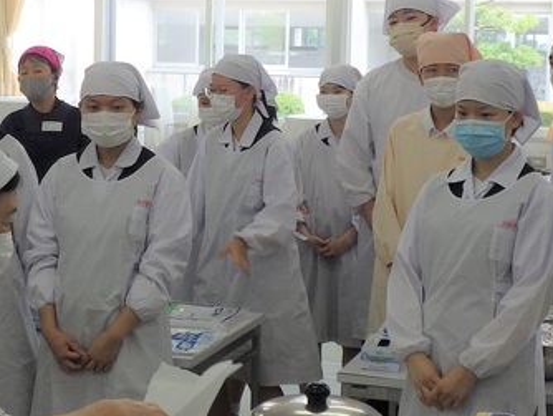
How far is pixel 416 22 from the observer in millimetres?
4762

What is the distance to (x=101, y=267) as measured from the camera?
133 inches

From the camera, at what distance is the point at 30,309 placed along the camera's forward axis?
142 inches

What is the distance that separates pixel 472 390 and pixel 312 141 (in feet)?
8.19

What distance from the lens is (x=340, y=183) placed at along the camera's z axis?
494cm

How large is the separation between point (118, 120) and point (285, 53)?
610cm

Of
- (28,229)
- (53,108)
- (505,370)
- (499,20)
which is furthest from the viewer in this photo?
(499,20)

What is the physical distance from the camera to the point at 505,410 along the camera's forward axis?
2.93 meters

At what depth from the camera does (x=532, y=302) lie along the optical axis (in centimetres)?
290

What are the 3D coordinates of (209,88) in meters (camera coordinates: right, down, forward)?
(-0.25, -0.44, 4.55)

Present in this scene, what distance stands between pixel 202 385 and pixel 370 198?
123 inches

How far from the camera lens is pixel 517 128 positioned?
10.8 feet

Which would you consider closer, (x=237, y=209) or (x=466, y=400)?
(x=466, y=400)

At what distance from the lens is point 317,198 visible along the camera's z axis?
17.1 ft

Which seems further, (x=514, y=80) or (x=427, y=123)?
(x=427, y=123)

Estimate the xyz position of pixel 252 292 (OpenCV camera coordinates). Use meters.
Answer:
(-0.09, 0.30, 4.42)

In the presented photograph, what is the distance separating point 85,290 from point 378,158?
1.75 meters

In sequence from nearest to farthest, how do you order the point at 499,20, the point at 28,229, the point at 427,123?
the point at 28,229 < the point at 427,123 < the point at 499,20

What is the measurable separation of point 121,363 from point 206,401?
172 centimetres

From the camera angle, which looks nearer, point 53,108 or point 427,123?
point 427,123

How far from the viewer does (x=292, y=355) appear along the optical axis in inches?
174

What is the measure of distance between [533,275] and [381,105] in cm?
193

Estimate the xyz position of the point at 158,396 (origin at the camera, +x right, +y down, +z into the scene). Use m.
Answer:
(-0.17, 0.27, 1.71)
